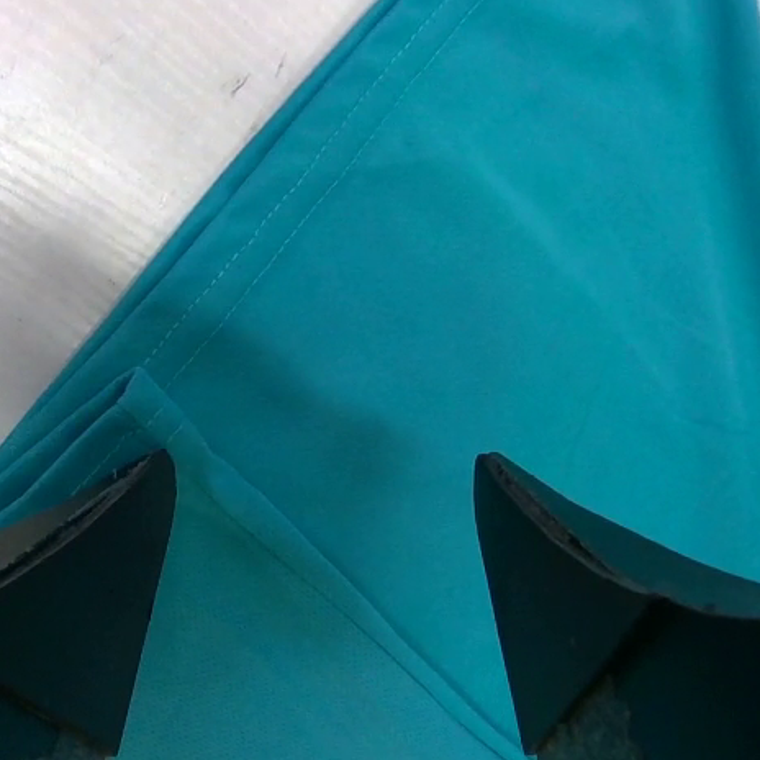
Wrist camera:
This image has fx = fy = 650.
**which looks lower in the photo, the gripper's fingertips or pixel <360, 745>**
pixel <360, 745>

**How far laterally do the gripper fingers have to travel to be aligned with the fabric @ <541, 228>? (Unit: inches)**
right: 2.5in

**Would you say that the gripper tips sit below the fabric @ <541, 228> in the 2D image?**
yes

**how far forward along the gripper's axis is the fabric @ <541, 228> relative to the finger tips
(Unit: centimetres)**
8.7cm

